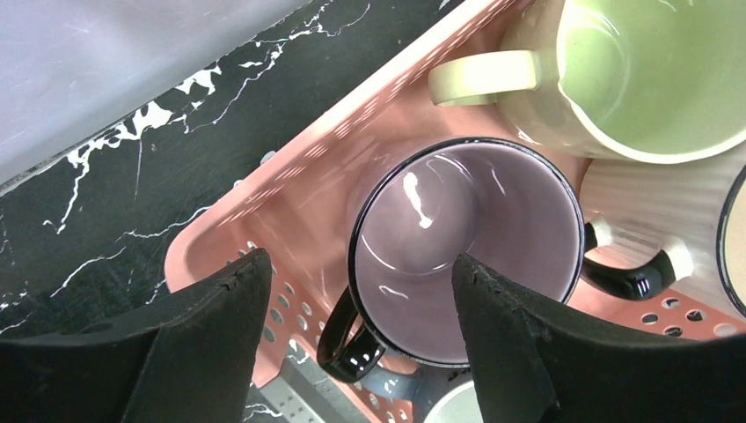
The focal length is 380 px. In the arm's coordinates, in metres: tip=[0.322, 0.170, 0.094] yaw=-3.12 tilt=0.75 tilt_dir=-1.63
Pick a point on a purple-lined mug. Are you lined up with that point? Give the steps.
Purple-lined mug: at (458, 221)
Where the gripper would land if it went straight down: (360, 260)
Gap right in the image ≈ 0.061 m
Gap up in the image ≈ 0.006 m
Image right, in the arm's axes = (cos(yaw), sin(yaw)) = (cos(-3.12), sin(-3.12)) = (-1.000, -0.022)
Image up, in the arm's axes = (-sin(yaw), cos(yaw)) = (0.022, -1.000)
Move = gap right × image right + gap up × image up = 0.061 × (-1.000, -0.022) + 0.006 × (0.022, -1.000) = (-0.061, -0.007) m
Goal = tip + move = (0.322, 0.170) + (-0.061, -0.007) = (0.261, 0.163) m
Length of the move = √((-0.061)² + (-0.007)²) = 0.061 m
Lined up (within 0.02 m)? 0.061 ≥ 0.02, so no
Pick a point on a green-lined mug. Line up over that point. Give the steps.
Green-lined mug: at (652, 71)
Where the gripper would land if it went straight down: (360, 260)
Gap right in the image ≈ 0.147 m
Gap up in the image ≈ 0.085 m
Image right, in the arm's axes = (cos(yaw), sin(yaw)) = (cos(-3.12), sin(-3.12)) = (-1.000, -0.022)
Image up, in the arm's axes = (-sin(yaw), cos(yaw)) = (0.022, -1.000)
Move = gap right × image right + gap up × image up = 0.147 × (-1.000, -0.022) + 0.085 × (0.022, -1.000) = (-0.145, -0.088) m
Goal = tip + move = (0.322, 0.170) + (-0.145, -0.088) = (0.177, 0.082) m
Length of the move = √((-0.145)² + (-0.088)²) = 0.170 m
Lined up already (within 0.02 m)? 0.170 ≥ 0.02, so no
